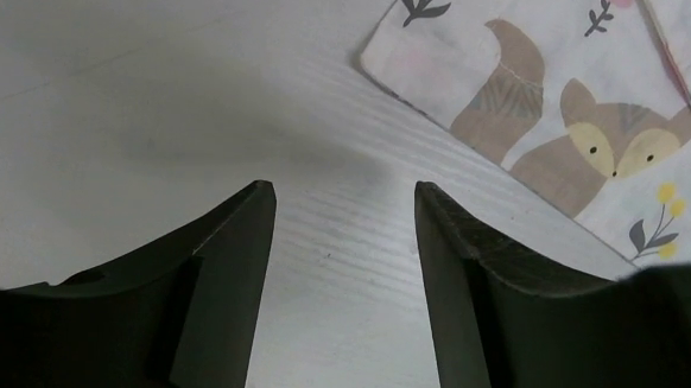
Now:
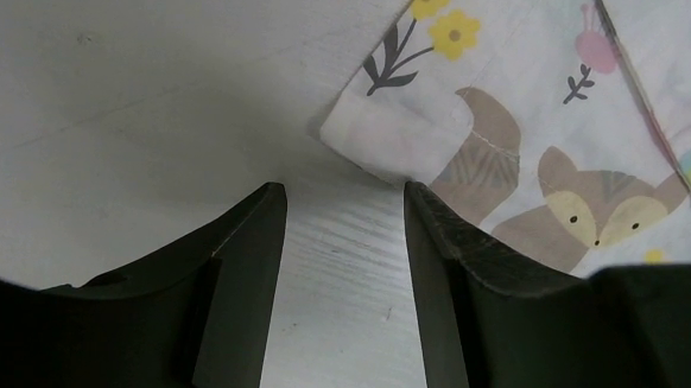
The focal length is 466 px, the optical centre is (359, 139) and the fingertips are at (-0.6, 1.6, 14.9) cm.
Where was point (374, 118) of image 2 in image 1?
[410, 48]
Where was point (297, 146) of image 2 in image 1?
[335, 78]
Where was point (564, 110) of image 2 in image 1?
[585, 43]
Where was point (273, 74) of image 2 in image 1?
[316, 5]
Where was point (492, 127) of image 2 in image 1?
[518, 59]
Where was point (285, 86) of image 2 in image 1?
[327, 17]
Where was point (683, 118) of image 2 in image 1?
out of view
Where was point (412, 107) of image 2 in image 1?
[445, 38]
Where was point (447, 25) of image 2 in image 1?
out of view
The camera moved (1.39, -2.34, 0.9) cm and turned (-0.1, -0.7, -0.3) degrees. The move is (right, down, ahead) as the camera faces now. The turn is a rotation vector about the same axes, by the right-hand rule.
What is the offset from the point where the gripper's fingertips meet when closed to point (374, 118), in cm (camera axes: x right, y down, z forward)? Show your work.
In image 1: (410, 48)
Lens distortion: small
Corrected for the turn = (410, 48) rotated by (0.1, 0.7, 0.3) degrees = (416, 47)
Disparity in y = 47 - 118 = -71 px
Pixels from centre = 47 - 139 = -92 px
Depth = (focal length × move down - pixels from centre × move ahead) / disparity = (466 × (-2.34) - (-92) × 0.9) / (-71) = (-1090.44 - (-82.8)) / (-71) = -1007.64 / (-71) = 14.2 cm
Right of the camera = (x - centre x) × depth / focal length = (374 - 359) × 14.2 / 466 = 0.5 cm
Down from the camera = (y - centre y) × depth / focal length = (118 - 139) × 14.2 / 466 = -0.6 cm
From the fingertips = (right, down, depth) - fingertips = (0.5, -0.6, 14.2) - (-0.6, 1.6, 14.9) = (1.1, -2.2, -0.7) cm
Between the fingers? no
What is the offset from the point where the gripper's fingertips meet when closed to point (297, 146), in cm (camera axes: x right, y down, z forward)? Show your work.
In image 1: (335, 78)
Lens distortion: small
Corrected for the turn = (335, 78) rotated by (0.1, 0.7, 0.3) degrees = (341, 77)
Disparity in y = 77 - 146 = -69 px
Pixels from centre = 77 - 139 = -62 px
Depth = (focal length × move down - pixels from centre × move ahead) / disparity = (466 × (-2.34) - (-62) × 0.9) / (-69) = (-1090.44 - (-55.8)) / (-69) = -1034.64 / (-69) = 15.0 cm
Right of the camera = (x - centre x) × depth / focal length = (297 - 359) × 15.0 / 466 = -2.0 cm
Down from the camera = (y - centre y) × depth / focal length = (146 - 139) × 15.0 / 466 = 0.2 cm
From the fingertips = (right, down, depth) - fingertips = (-2.0, 0.2, 15.0) - (-0.6, 1.6, 14.9) = (-1.4, -1.4, 0.1) cm
Between the fingers? maybe
